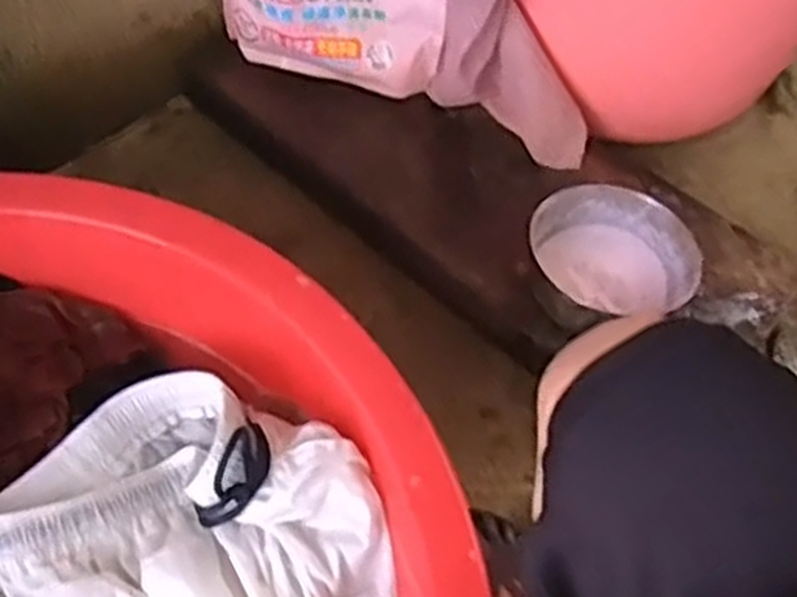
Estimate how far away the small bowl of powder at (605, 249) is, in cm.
80.9
